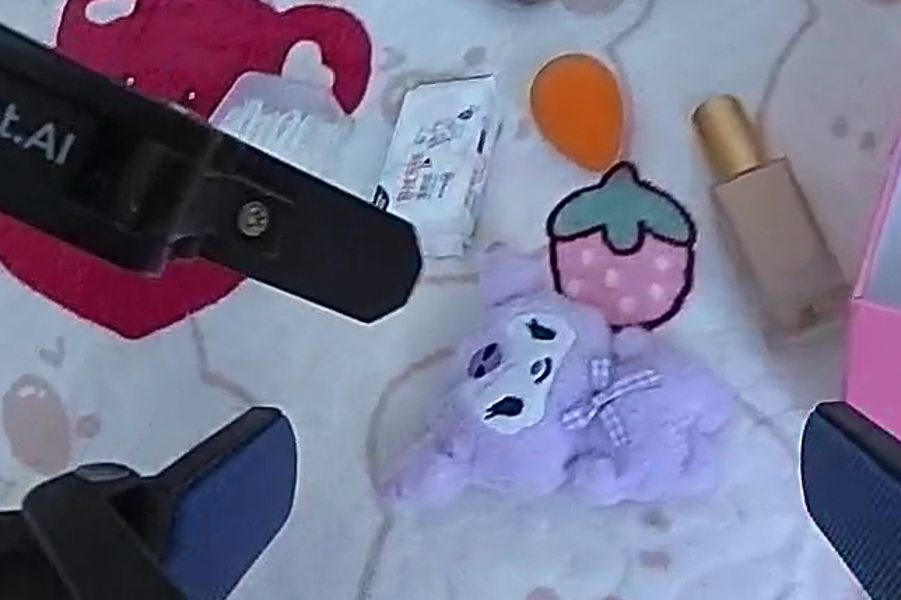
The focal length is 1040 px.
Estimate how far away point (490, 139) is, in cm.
46.8
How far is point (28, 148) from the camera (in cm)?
11.6
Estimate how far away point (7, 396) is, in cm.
42.6
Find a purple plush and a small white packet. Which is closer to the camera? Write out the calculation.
Purple plush: at (554, 397), depth ≈ 34.6 cm
Small white packet: at (445, 126), depth ≈ 46.1 cm
Depths: 34.6 < 46.1
Closer to the camera: purple plush
